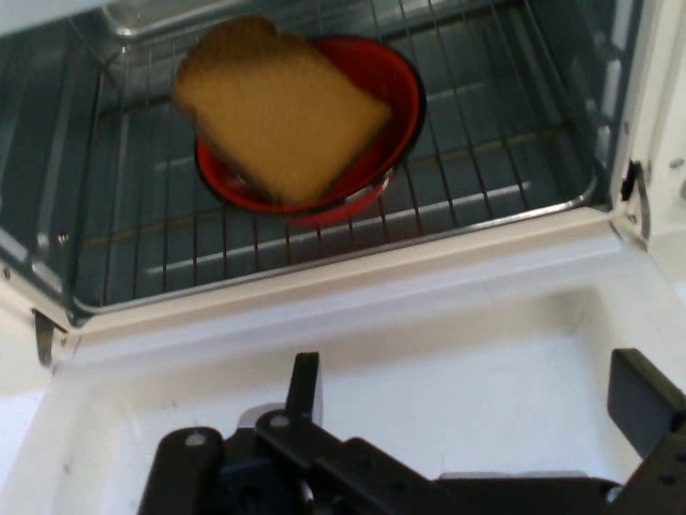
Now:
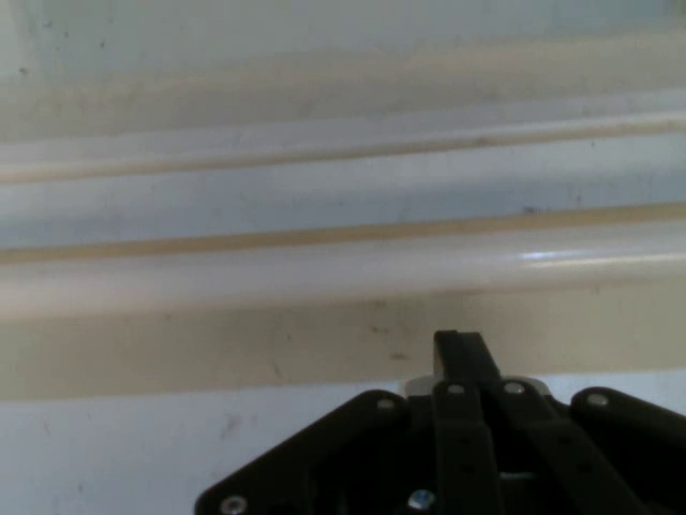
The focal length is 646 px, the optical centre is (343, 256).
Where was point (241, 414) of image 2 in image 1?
out of view
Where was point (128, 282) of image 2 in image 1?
out of view
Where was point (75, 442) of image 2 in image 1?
out of view
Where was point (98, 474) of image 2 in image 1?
out of view
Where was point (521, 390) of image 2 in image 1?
on the gripper
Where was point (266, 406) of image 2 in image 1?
out of view
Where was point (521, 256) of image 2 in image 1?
out of view
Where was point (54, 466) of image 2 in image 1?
out of view
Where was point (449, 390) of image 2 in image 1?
on the gripper
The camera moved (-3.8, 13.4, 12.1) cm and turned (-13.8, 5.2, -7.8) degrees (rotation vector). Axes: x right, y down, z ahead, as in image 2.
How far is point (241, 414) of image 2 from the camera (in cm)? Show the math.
Same point in image 1: out of view, so can't triangulate
Depth by eye ≈ 25.6 cm
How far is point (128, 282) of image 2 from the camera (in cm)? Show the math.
Same point in image 1: out of view, so can't triangulate
Depth by eye ≈ 20.3 cm
